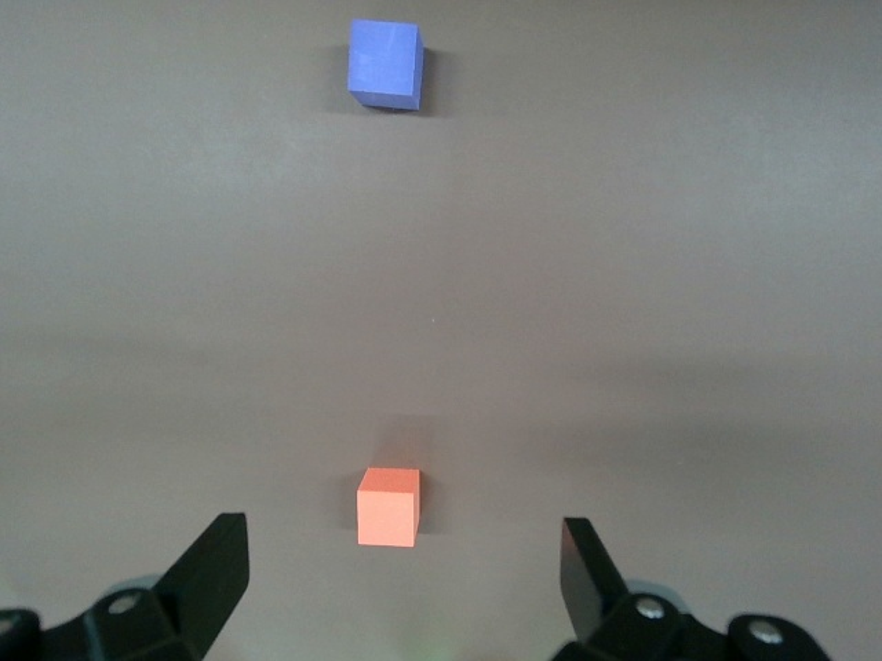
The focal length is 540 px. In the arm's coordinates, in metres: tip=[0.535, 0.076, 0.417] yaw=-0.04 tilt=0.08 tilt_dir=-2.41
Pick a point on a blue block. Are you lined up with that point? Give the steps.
Blue block: pixel (383, 48)
Where the gripper would land: (453, 321)
Offset right in the picture ≈ -0.057 m
Offset up in the picture ≈ 0.256 m
Picture right, in the arm's axes = (cos(yaw), sin(yaw)) = (cos(-0.04), sin(-0.04)) = (0.999, -0.040)
Picture up, in the arm's axes = (-sin(yaw), cos(yaw)) = (0.040, 0.999)
Move = offset right × picture right + offset up × picture up = -0.057 × (0.999, -0.040) + 0.256 × (0.040, 0.999) = (-0.047, 0.258) m
Target = tip + move = (0.535, 0.076) + (-0.047, 0.258) = (0.488, 0.334) m
Length of the move = √((-0.047)² + 0.258²) = 0.262 m
Lined up (within 0.02 m)? 0.262 ≥ 0.02, so no
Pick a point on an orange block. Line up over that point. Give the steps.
Orange block: pixel (387, 489)
Where the gripper would land: (453, 321)
Offset right in the picture ≈ -0.070 m
Offset up in the picture ≈ -0.175 m
Picture right, in the arm's axes = (cos(yaw), sin(yaw)) = (cos(-0.04), sin(-0.04)) = (0.999, -0.040)
Picture up, in the arm's axes = (-sin(yaw), cos(yaw)) = (0.040, 0.999)
Move = offset right × picture right + offset up × picture up = -0.070 × (0.999, -0.040) + (-0.175) × (0.040, 0.999) = (-0.077, -0.172) m
Target = tip + move = (0.535, 0.076) + (-0.077, -0.172) = (0.458, -0.096) m
Length of the move = √((-0.077)² + (-0.172)²) = 0.188 m
Lined up already (within 0.02 m)? 0.188 ≥ 0.02, so no
